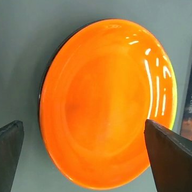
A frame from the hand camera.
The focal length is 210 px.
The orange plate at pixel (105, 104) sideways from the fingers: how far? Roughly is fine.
Close to 2 cm to the right.

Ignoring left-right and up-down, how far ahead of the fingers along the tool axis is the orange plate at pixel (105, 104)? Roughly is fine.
5 cm along the approach axis.

